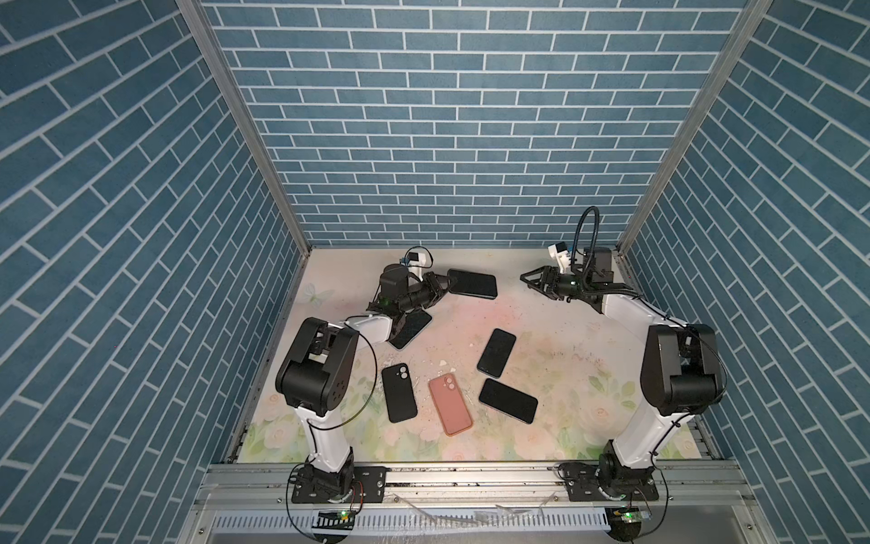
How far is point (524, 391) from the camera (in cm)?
89.5
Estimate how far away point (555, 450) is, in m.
0.806
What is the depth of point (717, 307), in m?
0.832
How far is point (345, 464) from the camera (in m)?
0.655
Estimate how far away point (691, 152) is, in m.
0.931
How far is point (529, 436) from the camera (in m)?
0.823
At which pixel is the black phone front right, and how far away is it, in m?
(517, 404), 0.895 m
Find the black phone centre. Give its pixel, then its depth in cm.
(492, 361), 94.2 cm
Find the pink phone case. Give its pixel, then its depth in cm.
(454, 413), 85.7 cm
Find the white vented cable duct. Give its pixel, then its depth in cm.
(269, 521), 71.3 cm
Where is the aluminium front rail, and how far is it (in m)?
(217, 486), 0.760 m
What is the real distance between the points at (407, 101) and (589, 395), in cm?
91.5
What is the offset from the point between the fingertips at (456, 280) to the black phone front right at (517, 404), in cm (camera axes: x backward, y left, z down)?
1.6, -16.5, 33.2
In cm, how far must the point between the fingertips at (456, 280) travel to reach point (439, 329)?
19.6
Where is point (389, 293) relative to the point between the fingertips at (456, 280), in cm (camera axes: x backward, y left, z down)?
15.8, 15.2, 2.6
